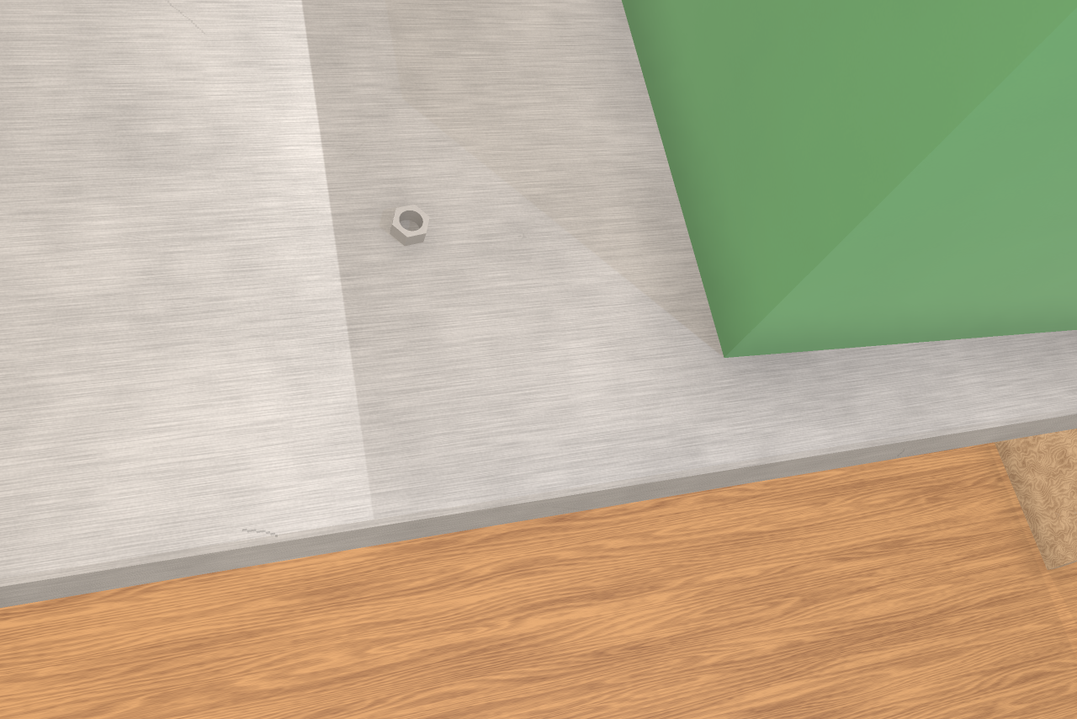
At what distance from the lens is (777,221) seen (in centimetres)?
35.9

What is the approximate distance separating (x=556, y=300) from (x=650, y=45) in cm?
12.9

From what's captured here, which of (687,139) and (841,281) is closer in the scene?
(841,281)

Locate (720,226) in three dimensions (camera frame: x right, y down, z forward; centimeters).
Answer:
(7.0, -5.1, 39.7)

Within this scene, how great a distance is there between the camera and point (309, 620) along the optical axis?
940mm

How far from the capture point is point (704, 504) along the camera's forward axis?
109.5cm

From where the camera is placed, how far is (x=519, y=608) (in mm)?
996

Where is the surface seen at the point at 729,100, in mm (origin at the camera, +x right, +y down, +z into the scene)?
(71, -96, 384)

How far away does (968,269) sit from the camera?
36.8cm

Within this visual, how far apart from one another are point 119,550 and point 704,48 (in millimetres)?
274

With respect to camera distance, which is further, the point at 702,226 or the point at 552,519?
the point at 552,519

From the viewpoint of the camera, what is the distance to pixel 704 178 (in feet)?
1.334

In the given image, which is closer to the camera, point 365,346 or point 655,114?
point 365,346

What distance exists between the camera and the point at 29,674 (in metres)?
0.863

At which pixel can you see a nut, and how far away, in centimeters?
(411,215), 38.8 centimeters

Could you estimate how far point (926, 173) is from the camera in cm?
29.4

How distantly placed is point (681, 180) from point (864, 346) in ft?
0.330

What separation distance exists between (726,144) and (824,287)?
0.070 m
